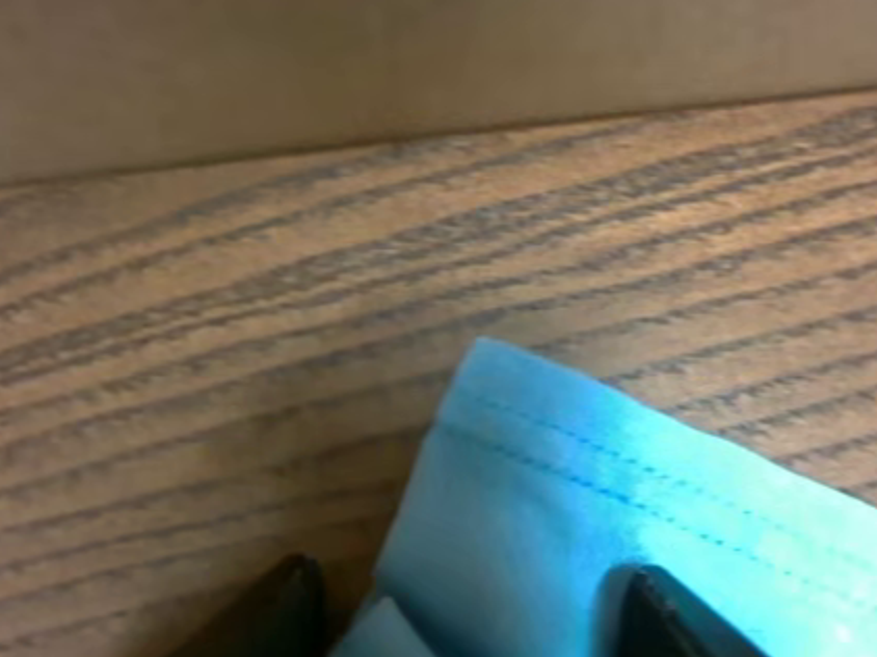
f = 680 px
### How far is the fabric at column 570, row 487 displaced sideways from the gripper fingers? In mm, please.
right 15

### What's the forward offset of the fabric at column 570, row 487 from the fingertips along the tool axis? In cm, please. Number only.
1.2

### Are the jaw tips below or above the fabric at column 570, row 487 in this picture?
below

